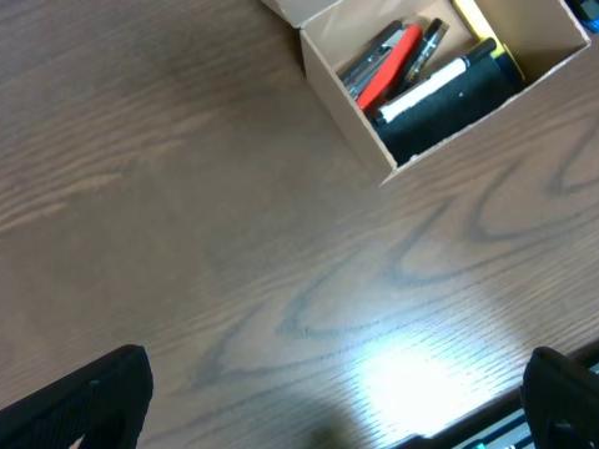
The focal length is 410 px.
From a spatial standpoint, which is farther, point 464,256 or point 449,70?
point 464,256

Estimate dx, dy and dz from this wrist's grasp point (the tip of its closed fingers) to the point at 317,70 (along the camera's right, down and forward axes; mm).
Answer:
(9, -165, 250)

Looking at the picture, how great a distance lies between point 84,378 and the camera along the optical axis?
79 mm

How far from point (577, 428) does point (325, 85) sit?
327 mm

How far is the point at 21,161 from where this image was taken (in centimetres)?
43.4

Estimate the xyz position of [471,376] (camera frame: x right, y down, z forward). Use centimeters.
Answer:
(17.2, 15.2, 39.0)

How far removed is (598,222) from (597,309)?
0.089 meters

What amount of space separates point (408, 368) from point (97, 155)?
380 mm

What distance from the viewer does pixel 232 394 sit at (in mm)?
407

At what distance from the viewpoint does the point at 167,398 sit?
41.1cm

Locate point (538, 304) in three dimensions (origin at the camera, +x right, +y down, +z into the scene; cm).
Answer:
(24.2, 8.1, 38.9)

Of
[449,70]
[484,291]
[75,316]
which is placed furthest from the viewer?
[75,316]

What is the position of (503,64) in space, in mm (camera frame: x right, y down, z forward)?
(198, -156, 375)

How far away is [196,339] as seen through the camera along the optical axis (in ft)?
1.352

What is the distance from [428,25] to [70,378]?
17.31 inches

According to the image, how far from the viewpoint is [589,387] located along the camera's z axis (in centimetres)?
6.6

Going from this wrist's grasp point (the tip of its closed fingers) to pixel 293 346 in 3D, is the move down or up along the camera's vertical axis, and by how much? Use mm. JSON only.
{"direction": "down", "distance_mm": 87}

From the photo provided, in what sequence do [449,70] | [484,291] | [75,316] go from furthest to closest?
1. [75,316]
2. [484,291]
3. [449,70]

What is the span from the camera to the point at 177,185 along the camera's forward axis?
1.382ft

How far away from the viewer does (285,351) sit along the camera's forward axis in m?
0.405

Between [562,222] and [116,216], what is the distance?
0.453 m

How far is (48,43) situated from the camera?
43.9 centimetres

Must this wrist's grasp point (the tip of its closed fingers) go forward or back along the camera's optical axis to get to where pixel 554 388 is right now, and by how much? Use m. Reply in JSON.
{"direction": "back", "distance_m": 0.019}

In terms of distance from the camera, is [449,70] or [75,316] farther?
[75,316]

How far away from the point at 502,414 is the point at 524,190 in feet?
0.746

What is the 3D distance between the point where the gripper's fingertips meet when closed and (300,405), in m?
0.339

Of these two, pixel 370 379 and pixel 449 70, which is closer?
pixel 449 70
